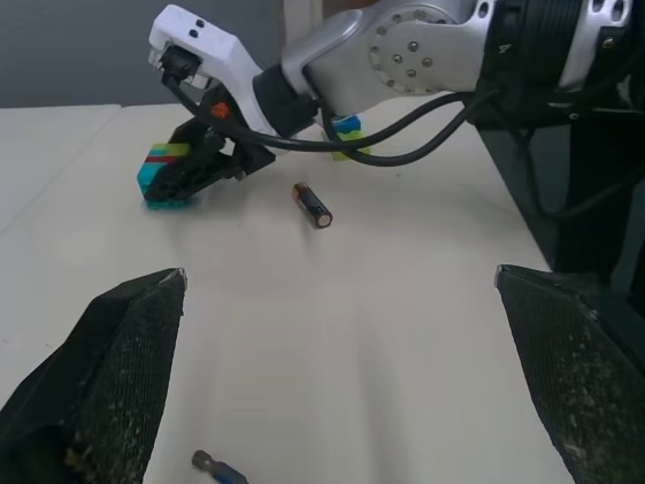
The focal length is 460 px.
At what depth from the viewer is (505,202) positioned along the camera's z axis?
0.37 meters

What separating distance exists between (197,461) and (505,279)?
0.16 meters

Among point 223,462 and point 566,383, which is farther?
point 223,462

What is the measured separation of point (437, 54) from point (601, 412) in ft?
0.78

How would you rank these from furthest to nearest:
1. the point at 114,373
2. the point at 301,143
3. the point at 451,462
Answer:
the point at 301,143 > the point at 451,462 > the point at 114,373

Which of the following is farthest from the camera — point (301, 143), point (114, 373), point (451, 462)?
point (301, 143)

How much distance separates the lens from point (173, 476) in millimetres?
196

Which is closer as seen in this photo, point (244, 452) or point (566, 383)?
point (566, 383)

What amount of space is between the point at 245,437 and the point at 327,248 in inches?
5.71

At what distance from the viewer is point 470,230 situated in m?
0.34

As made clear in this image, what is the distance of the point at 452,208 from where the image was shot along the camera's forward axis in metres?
0.36

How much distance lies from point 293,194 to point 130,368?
30.8cm

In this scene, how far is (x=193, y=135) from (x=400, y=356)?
236mm

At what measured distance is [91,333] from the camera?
0.07 meters

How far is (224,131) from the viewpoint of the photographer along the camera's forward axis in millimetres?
302

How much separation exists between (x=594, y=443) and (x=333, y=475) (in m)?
0.15

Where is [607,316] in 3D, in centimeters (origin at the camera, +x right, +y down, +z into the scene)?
(4.4, 1.2, 7.1)

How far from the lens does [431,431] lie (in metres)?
0.21

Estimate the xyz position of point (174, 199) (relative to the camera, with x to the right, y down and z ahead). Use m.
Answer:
(-0.119, -0.034, 0.361)

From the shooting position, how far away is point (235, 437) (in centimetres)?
21.0

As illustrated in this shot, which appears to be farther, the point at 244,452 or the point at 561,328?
the point at 244,452

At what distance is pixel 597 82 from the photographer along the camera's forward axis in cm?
25.5

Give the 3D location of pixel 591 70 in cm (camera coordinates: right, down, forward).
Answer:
(14.6, -9.3, 25.1)
